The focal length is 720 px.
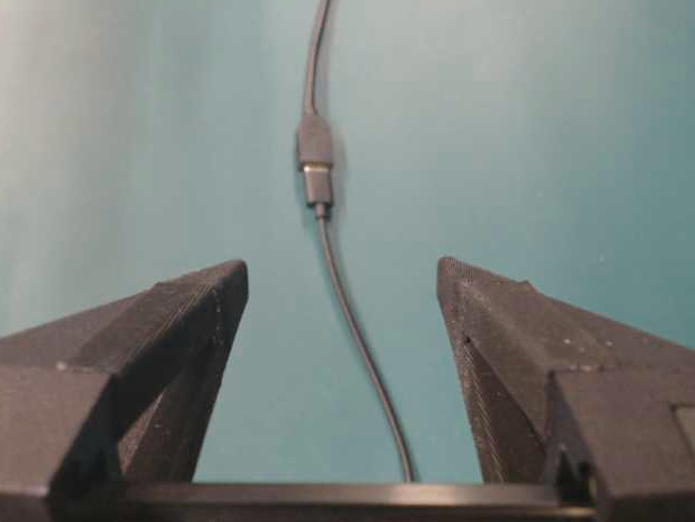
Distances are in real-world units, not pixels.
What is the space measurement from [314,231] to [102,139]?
11.6cm

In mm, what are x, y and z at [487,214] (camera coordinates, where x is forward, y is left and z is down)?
(359, -70, -23)

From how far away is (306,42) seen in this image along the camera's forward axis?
390mm

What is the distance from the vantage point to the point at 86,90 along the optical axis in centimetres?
37.3

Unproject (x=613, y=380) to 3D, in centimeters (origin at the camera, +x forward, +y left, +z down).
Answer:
(7.8, -2.9, 1.3)

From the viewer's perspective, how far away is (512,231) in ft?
1.165

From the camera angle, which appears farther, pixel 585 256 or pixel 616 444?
pixel 585 256

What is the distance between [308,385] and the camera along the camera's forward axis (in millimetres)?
318

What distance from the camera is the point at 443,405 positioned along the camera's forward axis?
315mm

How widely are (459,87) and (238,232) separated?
14.7 cm

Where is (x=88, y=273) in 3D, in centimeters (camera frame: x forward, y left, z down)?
(32.8, 11.8, 0.6)

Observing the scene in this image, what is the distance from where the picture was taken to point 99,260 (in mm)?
331

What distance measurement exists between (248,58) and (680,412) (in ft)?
1.137

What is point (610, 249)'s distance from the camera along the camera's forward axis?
1.154 ft

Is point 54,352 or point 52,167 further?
point 52,167

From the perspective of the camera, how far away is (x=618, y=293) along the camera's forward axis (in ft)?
1.119

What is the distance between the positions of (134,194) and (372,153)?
0.394 feet

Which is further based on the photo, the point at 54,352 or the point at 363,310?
the point at 363,310

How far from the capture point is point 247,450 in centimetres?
30.5

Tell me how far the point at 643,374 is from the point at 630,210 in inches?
12.01
